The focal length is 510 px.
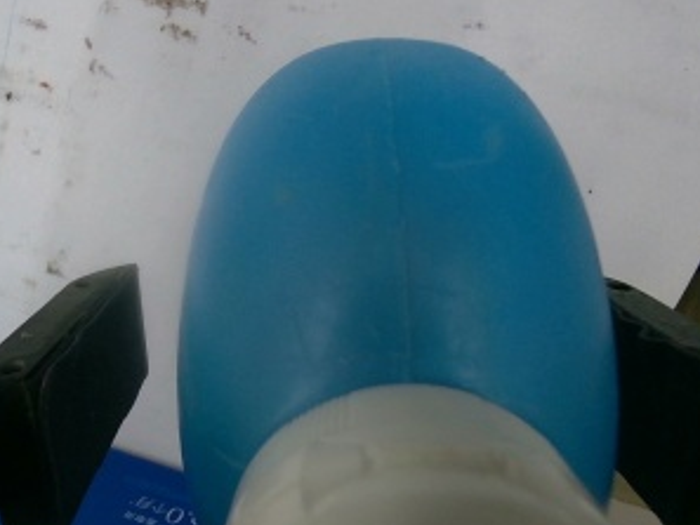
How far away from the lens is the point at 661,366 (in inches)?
3.07

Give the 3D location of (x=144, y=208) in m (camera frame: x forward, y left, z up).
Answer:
(0.212, 0.088, 0.023)

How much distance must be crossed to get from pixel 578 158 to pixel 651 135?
2.8 centimetres

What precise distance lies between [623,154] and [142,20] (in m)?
0.20

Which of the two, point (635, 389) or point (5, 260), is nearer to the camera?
point (635, 389)

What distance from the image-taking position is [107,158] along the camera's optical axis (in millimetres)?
206

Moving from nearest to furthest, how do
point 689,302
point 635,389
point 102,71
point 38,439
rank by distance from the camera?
point 38,439, point 635,389, point 102,71, point 689,302

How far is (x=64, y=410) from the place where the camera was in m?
0.07

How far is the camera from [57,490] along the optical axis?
0.07m

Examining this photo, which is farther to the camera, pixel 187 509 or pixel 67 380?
pixel 187 509

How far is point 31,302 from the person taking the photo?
0.22 m

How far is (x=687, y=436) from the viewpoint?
0.07 metres

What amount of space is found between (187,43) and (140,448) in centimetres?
18.6

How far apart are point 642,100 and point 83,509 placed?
0.28m

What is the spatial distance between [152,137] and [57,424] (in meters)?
0.16

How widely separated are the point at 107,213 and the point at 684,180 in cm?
23.7

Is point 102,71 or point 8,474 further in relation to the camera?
point 102,71

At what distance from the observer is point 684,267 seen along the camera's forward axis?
0.740 ft

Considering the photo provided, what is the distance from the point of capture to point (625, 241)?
0.22 metres

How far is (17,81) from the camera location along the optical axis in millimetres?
198

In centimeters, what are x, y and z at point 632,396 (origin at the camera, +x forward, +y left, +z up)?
(8.4, -4.3, -2.1)

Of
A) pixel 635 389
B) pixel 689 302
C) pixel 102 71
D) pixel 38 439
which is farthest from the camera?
pixel 689 302

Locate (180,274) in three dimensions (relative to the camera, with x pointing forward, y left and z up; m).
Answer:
(0.219, 0.075, -0.005)
